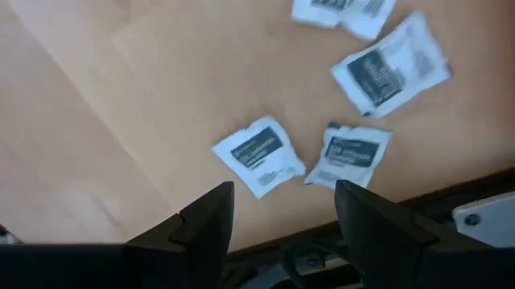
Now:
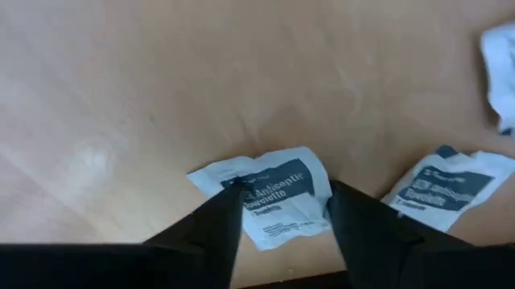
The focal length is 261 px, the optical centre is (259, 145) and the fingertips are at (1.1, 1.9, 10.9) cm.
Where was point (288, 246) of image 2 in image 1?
[275, 191]
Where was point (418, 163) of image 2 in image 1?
[324, 134]
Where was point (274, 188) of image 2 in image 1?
[259, 149]
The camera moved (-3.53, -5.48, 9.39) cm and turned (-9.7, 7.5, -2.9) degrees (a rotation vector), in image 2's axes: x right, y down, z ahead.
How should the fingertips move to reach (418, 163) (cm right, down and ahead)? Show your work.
In image 1: (324, 134)
Lens distortion: small
Corrected for the turn = (324, 134) rotated by (9.7, -7.5, 2.9) degrees = (291, 92)
Disparity in x = 291 - 418 = -127 px
Pixels from centre = 291 - 259 = 32 px
Depth = (focal length × move right - pixels from centre × move ahead) / disparity = (261 × (-3.53) - 32 × 9.39) / (-127) = (-921.33 - 300.48) / (-127) = -1221.81 / (-127) = 9.6 cm
Right of the camera = (x - centre x) × depth / focal length = (418 - 259) × 9.6 / 261 = 5.8 cm
Down from the camera = (y - centre y) × depth / focal length = (163 - 145) × 9.6 / 261 = 0.7 cm
From the fingertips = (right, down, depth) - fingertips = (5.8, 0.7, 9.6) - (1.1, 1.9, 10.9) = (4.7, -1.2, -1.3) cm
Would the fingertips close on that exact spot? maybe
